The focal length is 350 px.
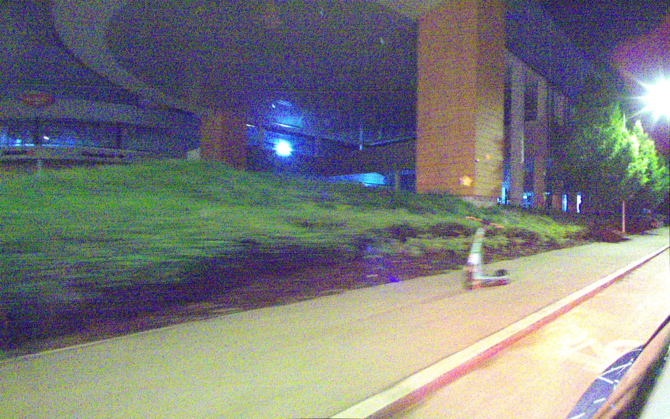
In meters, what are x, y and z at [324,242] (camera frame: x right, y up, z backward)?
(-0.12, -0.66, -6.46)

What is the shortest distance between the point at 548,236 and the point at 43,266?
576 inches

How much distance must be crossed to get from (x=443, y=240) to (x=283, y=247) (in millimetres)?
5169

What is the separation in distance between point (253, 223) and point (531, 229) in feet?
36.1

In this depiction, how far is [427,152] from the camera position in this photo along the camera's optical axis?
704 inches

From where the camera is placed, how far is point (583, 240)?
15.3 meters

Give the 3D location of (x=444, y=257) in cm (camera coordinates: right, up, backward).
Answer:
(273, -121, -829)

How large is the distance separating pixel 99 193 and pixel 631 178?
24613mm

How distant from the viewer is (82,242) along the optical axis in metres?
3.62

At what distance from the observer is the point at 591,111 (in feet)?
69.7

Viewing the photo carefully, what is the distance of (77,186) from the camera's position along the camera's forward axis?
5.08 metres

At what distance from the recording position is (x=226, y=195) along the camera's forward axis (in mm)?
7600

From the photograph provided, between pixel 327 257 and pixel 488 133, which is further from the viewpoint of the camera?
pixel 488 133

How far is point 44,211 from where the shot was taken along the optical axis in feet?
11.8

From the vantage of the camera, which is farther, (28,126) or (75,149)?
(28,126)

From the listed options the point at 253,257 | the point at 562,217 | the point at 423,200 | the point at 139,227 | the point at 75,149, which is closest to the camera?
the point at 139,227

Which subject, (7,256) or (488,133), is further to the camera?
(488,133)

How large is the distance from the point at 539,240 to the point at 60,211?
13.9 meters

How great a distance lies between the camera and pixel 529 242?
12261mm

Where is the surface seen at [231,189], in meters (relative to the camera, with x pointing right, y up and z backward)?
(-2.29, 0.36, -8.01)

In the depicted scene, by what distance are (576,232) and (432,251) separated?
10.9 m

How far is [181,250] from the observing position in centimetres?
426

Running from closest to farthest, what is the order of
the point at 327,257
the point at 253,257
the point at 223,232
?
the point at 223,232 < the point at 253,257 < the point at 327,257
